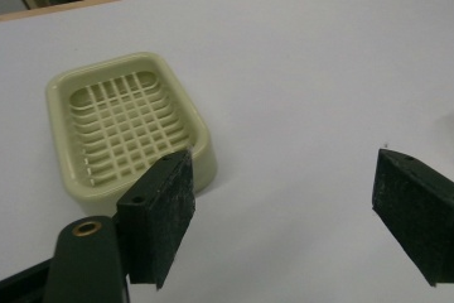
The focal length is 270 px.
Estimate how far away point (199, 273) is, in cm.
15.0
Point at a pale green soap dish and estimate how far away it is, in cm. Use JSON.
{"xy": [125, 116], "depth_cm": 19.7}
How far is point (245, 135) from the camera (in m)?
0.212
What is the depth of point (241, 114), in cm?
22.6
